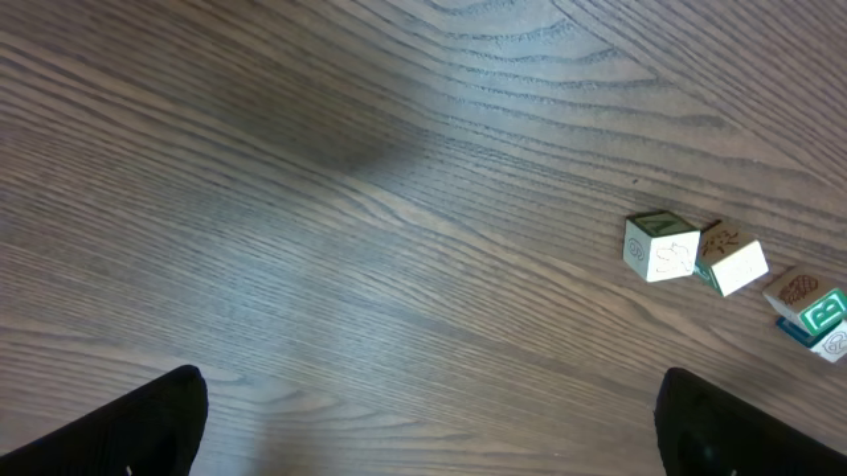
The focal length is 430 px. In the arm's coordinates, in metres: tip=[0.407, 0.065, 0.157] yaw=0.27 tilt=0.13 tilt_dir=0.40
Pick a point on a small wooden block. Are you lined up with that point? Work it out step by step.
Small wooden block: pixel (803, 296)
Where the gripper would land: (388, 176)
Error right in the picture ≈ 0.278 m
Error up in the picture ≈ -0.085 m
Picture right, in the arm's axes = (cos(yaw), sin(yaw)) = (cos(0.27), sin(0.27)) = (0.964, 0.267)
Picture up, in the arm's axes = (-sin(yaw), cos(yaw)) = (-0.267, 0.964)
Move = error right * picture right + error up * picture up = 0.278 * (0.964, 0.267) + (-0.085) * (-0.267, 0.964) = (0.291, -0.008) m
New position = tip + move = (0.407, 0.065) + (0.291, -0.008) = (0.698, 0.057) m
Distance to move = sqrt(0.291^2 + (-0.008)^2) = 0.291 m
Lined up (within 0.02 m)? 0.291 >= 0.02, so no
